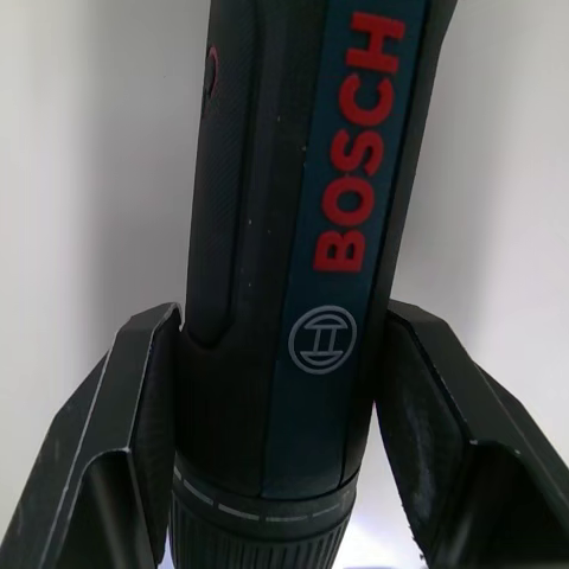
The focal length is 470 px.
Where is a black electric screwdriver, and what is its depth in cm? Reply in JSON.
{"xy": [317, 91], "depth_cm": 6.1}
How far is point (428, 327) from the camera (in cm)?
7.6
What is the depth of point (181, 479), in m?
0.09
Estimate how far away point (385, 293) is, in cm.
7.4
